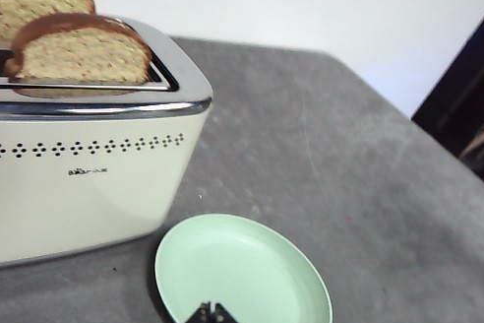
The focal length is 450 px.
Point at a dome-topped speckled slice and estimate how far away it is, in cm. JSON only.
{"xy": [81, 53], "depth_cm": 31.8}
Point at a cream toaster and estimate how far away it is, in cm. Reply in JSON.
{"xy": [37, 177], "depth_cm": 34.3}
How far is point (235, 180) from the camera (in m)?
0.632
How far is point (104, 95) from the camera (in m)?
0.336
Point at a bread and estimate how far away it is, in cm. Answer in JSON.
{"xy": [22, 10], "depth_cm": 33.9}
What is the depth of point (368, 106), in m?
1.011
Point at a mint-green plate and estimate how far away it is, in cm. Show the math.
Pixel: (245, 287)
Endpoints: (156, 250), (332, 318)
Size in pixels = √((332 - 156)² + (318 - 250)²) = 189 px
Actual size ≈ 20.8 cm
Distance = focal length · actual size / size in pixels = 450 · 20.8 / 189 = 49.5 cm
